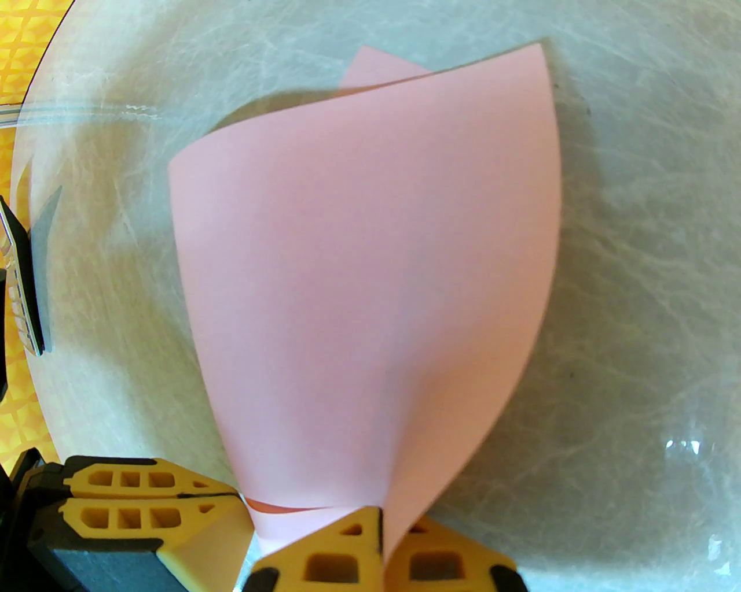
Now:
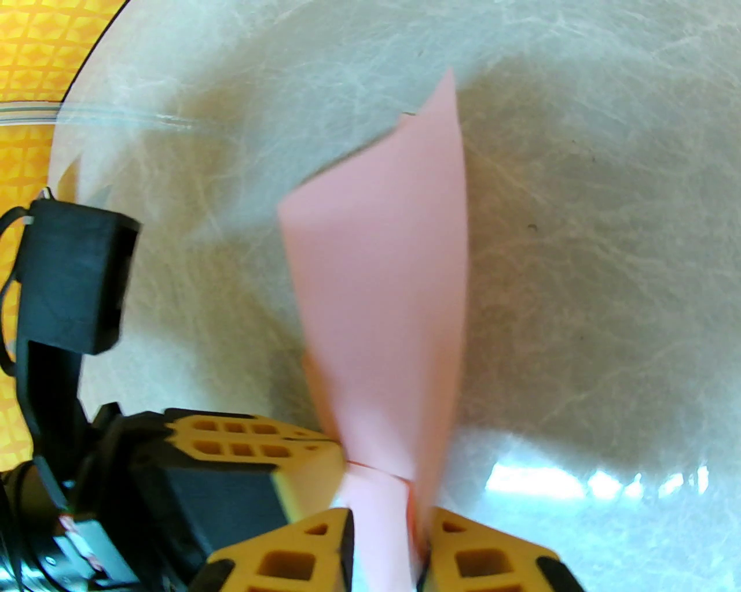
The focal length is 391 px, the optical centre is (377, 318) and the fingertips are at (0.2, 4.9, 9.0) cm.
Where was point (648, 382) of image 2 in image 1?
[662, 432]
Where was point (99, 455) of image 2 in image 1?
[10, 518]
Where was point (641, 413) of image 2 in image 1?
[649, 470]
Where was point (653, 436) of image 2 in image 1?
[663, 496]
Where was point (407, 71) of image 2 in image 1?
[324, 15]
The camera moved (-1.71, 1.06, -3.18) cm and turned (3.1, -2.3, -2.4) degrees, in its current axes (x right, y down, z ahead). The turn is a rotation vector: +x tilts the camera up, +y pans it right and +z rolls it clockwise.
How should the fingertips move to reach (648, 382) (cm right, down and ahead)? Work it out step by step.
In image 1: (662, 432)
Lens distortion: too large to triangulate
Estimated depth: about 8.7 cm
Right of the camera: about 7.5 cm
Down from the camera: about 1.8 cm
Offset = (right, down, depth) - fingertips = (7.5, 1.8, 8.7) - (0.2, 4.9, 9.0) = (7.3, -3.1, -0.3) cm
Between the fingers? no
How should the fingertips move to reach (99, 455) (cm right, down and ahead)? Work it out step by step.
In image 1: (10, 518)
Lens distortion: too large to triangulate
Estimated depth: about 9.6 cm
Right of the camera: about -9.2 cm
Down from the camera: about 4.5 cm
Offset = (right, down, depth) - fingertips = (-9.2, 4.5, 9.6) - (0.2, 4.9, 9.0) = (-9.4, -0.4, 0.6) cm
Between the fingers? no
